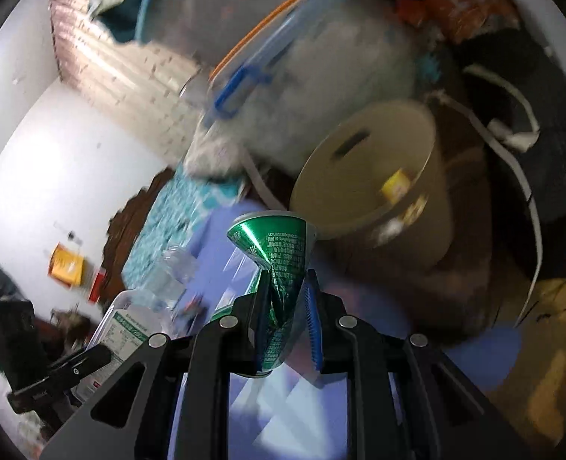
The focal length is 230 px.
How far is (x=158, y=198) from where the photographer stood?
6.697ft

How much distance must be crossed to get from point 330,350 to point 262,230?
8.0 cm

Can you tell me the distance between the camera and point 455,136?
0.36m

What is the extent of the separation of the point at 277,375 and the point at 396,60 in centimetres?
48.7

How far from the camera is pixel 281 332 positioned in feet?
0.34

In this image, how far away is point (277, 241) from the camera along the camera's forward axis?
0.13 m

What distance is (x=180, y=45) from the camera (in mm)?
356

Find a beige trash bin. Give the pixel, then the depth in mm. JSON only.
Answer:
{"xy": [377, 178], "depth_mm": 382}

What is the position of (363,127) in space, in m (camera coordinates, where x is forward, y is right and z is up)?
(0.319, 0.125, 0.159)

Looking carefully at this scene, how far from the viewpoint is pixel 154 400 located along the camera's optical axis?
43mm

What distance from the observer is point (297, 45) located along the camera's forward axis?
0.26 metres

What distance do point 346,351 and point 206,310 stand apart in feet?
1.04

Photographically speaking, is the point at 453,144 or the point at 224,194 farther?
the point at 224,194

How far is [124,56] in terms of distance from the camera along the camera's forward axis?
1004 millimetres

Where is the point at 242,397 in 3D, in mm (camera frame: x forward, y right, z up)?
(172, -38, -156)

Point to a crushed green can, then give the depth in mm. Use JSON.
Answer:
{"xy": [278, 260], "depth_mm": 123}

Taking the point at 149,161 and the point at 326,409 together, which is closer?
the point at 326,409

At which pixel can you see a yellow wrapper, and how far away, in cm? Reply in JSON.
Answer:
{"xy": [396, 184], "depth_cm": 35.3}

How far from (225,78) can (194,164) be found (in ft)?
1.28

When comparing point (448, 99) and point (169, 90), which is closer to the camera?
point (448, 99)
